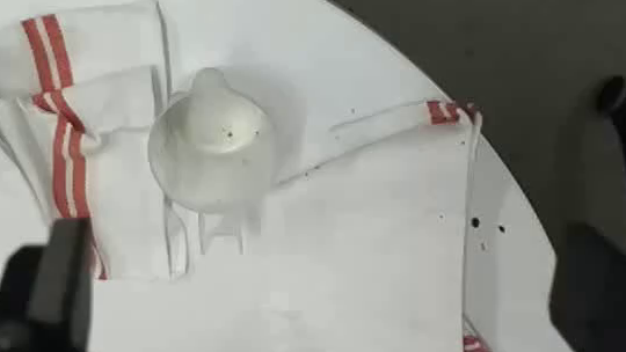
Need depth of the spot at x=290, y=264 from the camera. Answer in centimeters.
62.5
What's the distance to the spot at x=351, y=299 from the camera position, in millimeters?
624
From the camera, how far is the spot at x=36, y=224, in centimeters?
58.7
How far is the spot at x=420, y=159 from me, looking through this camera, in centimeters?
57.5
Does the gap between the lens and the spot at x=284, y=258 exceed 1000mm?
no
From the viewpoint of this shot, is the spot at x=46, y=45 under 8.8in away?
no
